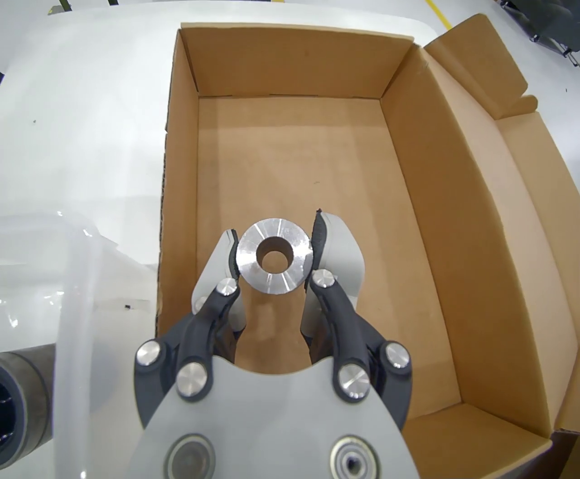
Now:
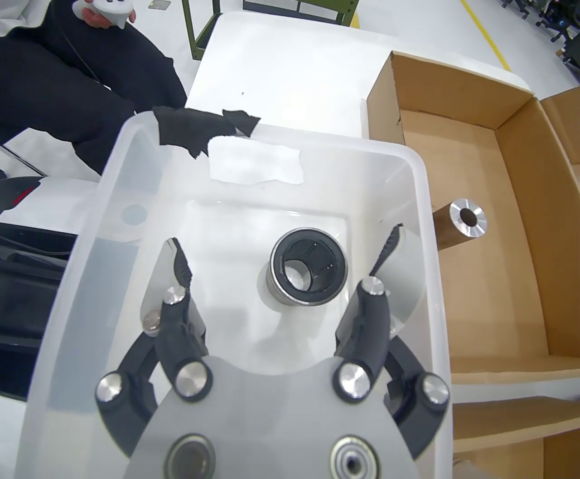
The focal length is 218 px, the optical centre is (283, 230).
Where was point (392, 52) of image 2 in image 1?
[181, 26]
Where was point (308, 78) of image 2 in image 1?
[122, 80]
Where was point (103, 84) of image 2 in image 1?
out of view
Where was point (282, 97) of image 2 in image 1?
[83, 115]
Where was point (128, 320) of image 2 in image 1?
out of view
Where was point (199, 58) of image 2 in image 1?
hidden
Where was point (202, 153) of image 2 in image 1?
out of view
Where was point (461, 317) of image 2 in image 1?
hidden
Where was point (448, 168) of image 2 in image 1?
[308, 167]
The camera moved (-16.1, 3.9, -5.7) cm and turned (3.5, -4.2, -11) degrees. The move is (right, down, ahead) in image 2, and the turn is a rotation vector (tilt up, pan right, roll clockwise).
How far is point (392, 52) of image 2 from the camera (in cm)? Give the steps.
Same point in image 1: (181, 26)
Lens distortion: too large to triangulate
Estimated depth ≈ 22.9 cm
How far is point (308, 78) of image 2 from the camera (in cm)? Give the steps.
Same point in image 1: (122, 80)
Lens distortion: too large to triangulate
Estimated depth ≈ 30.2 cm
